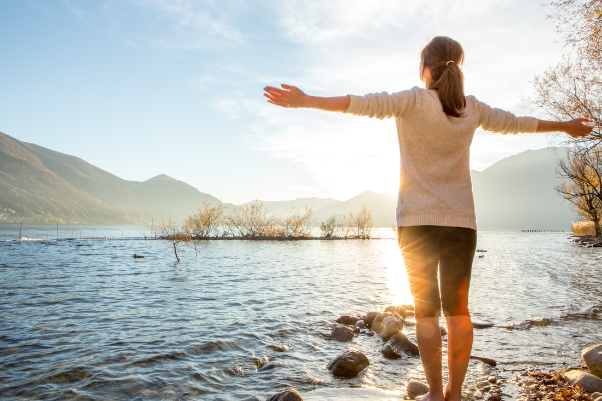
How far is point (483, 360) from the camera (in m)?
4.03
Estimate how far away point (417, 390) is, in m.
3.10
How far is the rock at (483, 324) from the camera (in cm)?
577.0
